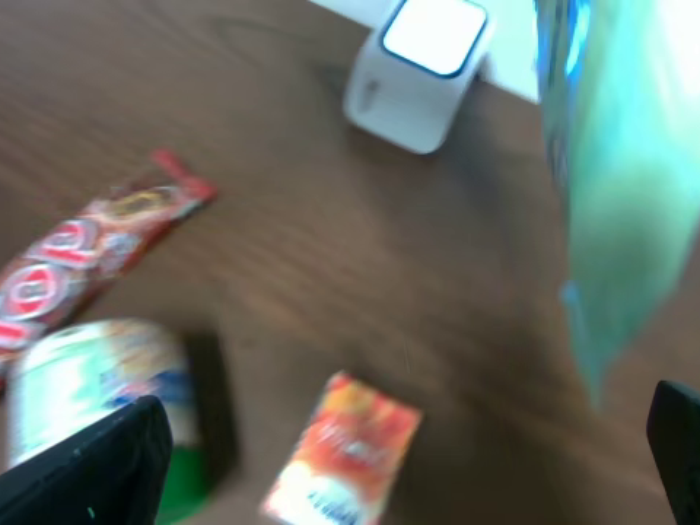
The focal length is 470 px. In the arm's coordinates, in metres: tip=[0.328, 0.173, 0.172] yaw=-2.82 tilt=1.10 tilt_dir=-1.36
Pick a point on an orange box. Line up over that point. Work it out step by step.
Orange box: at (331, 490)
Where the gripper would land: below the picture
Offset right in the picture ≈ 0.000 m
Offset up in the picture ≈ 0.018 m
Picture right, in the arm's axes = (cos(yaw), sin(yaw)) = (cos(-2.82), sin(-2.82)) = (-0.949, -0.316)
Picture up, in the arm's axes = (-sin(yaw), cos(yaw)) = (0.316, -0.949)
Move = offset right × picture right + offset up × picture up = 0.000 × (-0.949, -0.316) + 0.018 × (0.316, -0.949) = (0.006, -0.017) m
Goal = tip + move = (0.328, 0.173) + (0.006, -0.017) = (0.334, 0.156) m
Length of the move = √(0.006² + (-0.017)²) = 0.018 m
Lined up before moving (within 0.02 m)? 0.018 < 0.02, so yes
